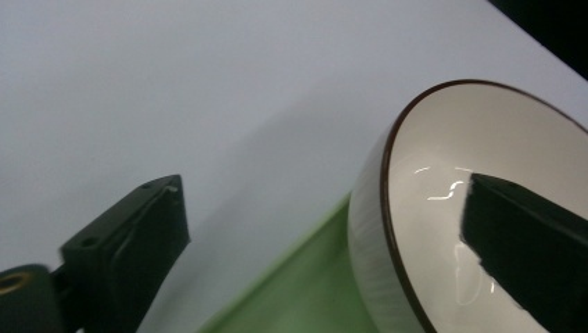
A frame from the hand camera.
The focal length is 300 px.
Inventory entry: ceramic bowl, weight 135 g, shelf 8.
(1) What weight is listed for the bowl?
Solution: The listed weight is 135 g.
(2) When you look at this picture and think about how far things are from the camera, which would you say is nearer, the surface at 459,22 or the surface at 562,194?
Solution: the surface at 562,194
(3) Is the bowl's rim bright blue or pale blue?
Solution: Brown
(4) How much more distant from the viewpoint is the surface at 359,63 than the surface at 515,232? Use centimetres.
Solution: around 12.8 cm
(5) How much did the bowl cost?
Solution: Can't tell from the photo.
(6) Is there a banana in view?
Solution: No, there's no banana in view.
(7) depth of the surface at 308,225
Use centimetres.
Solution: around 14.1 cm
